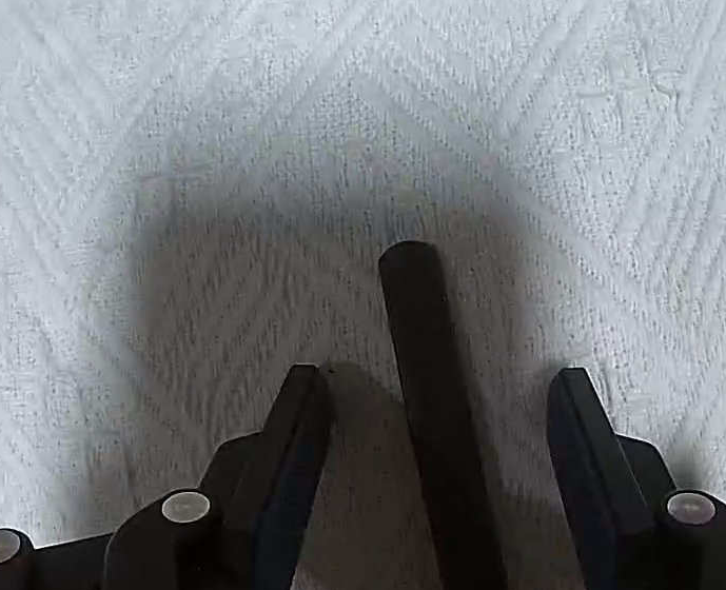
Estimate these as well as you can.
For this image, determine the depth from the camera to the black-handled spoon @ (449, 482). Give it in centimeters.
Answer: roughly 11.9 cm
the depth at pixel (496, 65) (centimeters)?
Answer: roughly 13.5 cm
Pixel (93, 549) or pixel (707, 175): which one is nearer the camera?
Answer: pixel (93, 549)
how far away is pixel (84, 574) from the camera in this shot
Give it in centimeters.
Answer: roughly 7.7 cm
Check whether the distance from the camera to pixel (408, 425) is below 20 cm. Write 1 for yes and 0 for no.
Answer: 1
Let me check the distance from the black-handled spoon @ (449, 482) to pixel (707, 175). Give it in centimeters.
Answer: roughly 8.6 cm
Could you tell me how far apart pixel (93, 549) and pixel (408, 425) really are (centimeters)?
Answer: roughly 6.5 cm
